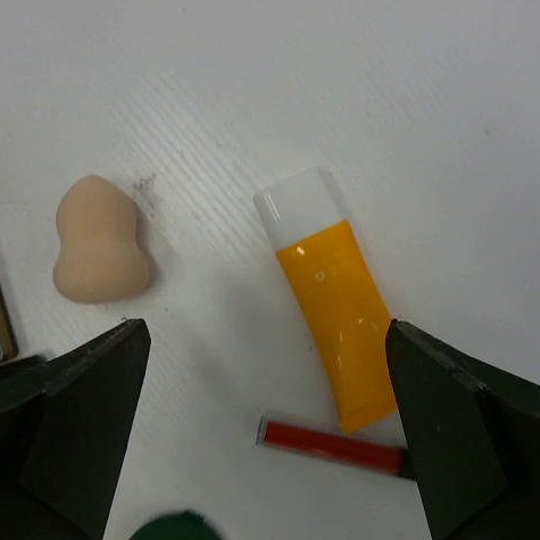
Query: If this photo were printed and then turned round through a half circle, which side would the beige sponge be on, right or left?
Result: right
Query: Which of the beige sponge or the orange tube could be slid left, as the camera sees it, without getting any closer to the other?
Result: the beige sponge
